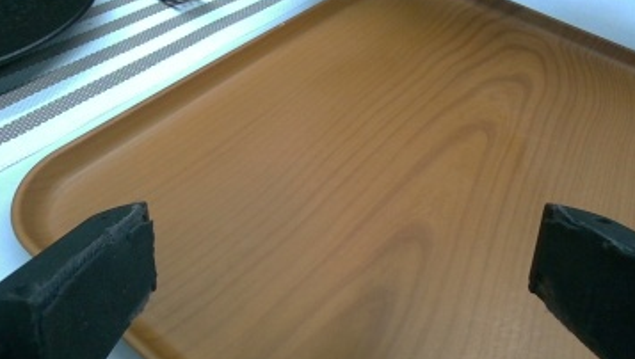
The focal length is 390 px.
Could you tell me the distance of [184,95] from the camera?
0.21m

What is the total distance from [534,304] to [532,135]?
11.7 cm

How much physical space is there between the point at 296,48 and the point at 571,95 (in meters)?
0.20

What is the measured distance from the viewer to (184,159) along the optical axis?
18.4cm

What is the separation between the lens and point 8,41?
198 mm

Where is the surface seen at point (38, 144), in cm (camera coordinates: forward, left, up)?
(18.0, 13.3, 1.7)

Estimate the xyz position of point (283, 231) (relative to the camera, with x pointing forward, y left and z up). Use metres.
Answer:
(0.167, 0.015, -0.023)

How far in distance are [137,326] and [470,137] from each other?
196mm

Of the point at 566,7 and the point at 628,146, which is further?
the point at 566,7

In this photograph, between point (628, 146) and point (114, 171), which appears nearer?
point (114, 171)

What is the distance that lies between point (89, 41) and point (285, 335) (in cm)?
21.5

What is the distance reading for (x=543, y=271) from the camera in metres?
0.08

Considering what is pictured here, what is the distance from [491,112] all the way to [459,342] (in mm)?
155

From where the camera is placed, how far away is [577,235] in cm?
7.6

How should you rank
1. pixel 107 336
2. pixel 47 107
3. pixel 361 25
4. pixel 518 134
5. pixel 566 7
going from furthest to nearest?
pixel 566 7, pixel 361 25, pixel 518 134, pixel 47 107, pixel 107 336

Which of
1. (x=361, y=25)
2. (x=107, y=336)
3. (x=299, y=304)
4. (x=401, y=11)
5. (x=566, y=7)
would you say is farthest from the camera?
(x=566, y=7)

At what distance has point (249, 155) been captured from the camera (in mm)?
192

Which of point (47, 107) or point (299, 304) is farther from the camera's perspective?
point (47, 107)

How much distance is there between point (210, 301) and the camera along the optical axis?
0.466ft

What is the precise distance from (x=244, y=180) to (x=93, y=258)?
0.12m

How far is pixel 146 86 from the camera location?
8.59 inches

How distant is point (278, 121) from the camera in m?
0.21

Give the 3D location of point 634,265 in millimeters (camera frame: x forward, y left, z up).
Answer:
(65, -53, -15)
